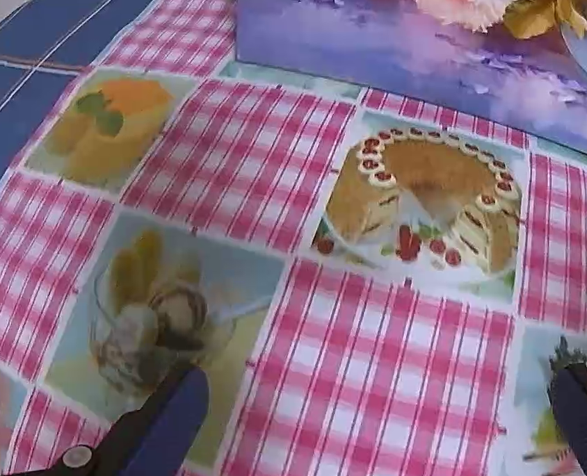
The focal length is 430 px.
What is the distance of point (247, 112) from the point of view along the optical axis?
29.3 cm

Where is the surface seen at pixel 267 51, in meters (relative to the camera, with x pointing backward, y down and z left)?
(-0.307, -0.143, 0.025)

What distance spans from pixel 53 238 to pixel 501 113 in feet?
1.048

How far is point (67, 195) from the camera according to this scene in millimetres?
273

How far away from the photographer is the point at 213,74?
31.9cm

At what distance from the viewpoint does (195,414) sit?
103 mm

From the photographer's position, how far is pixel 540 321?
0.199 metres

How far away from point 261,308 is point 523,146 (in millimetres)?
206

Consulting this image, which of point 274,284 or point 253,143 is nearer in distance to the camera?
point 274,284

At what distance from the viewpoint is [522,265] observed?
0.217 metres

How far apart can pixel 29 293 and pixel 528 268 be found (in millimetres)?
308

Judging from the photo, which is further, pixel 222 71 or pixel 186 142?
pixel 222 71

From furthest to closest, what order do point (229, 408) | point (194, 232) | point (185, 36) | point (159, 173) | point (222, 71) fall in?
1. point (185, 36)
2. point (222, 71)
3. point (159, 173)
4. point (194, 232)
5. point (229, 408)

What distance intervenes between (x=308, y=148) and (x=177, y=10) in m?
0.244

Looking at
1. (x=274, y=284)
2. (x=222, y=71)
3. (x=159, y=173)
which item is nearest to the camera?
(x=274, y=284)

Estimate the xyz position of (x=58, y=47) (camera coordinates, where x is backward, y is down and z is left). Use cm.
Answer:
(-38.1, -20.2, 26.6)

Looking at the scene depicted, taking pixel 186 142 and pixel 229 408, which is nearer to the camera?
pixel 229 408

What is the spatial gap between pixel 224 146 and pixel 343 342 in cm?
15.0

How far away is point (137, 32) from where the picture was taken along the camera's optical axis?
370mm

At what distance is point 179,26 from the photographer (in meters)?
0.364

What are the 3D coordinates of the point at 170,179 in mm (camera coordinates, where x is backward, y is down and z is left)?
(-269, -37, 81)

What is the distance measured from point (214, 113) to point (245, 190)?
0.076 m

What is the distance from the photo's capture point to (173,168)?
273mm
